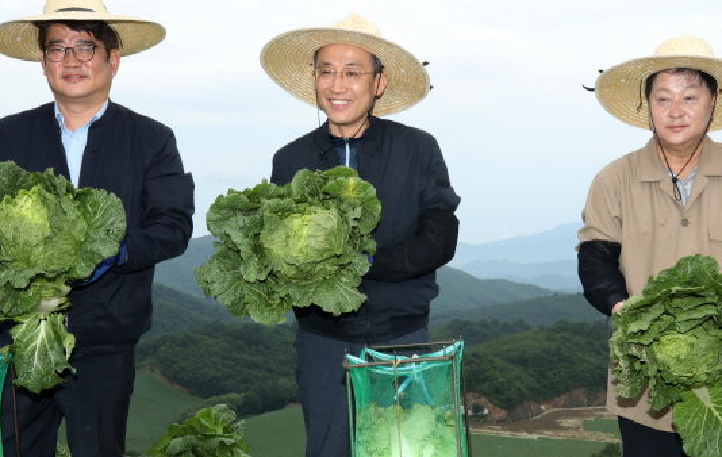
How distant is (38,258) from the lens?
322cm

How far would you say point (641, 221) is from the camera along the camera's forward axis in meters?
3.43

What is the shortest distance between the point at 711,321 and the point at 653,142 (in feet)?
3.38

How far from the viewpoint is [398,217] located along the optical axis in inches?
140

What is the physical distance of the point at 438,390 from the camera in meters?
3.30

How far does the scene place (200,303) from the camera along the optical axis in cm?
3150

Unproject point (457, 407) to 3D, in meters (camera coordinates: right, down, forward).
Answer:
(0.45, 0.84, 3.23)

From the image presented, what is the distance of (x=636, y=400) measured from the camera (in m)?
3.38

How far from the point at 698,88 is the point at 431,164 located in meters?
1.34

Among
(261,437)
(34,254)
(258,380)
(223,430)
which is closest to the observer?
(34,254)

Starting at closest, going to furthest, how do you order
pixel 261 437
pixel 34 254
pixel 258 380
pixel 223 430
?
pixel 34 254
pixel 223 430
pixel 261 437
pixel 258 380

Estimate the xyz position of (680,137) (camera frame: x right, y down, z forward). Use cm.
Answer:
(151, -43, 327)

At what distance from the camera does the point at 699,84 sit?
3.41 metres

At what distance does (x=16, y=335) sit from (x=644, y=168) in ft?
10.5

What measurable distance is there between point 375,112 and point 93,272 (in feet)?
6.49

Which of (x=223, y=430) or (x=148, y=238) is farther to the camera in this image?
(x=223, y=430)

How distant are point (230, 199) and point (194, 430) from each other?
2.93 metres

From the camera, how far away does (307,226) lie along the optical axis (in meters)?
3.15

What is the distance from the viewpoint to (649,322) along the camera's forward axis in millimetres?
2947

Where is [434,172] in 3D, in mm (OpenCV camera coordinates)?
(384, -292, 3631)

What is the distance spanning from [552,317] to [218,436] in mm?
21974

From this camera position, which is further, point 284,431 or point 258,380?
point 258,380

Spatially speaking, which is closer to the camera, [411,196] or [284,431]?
[411,196]
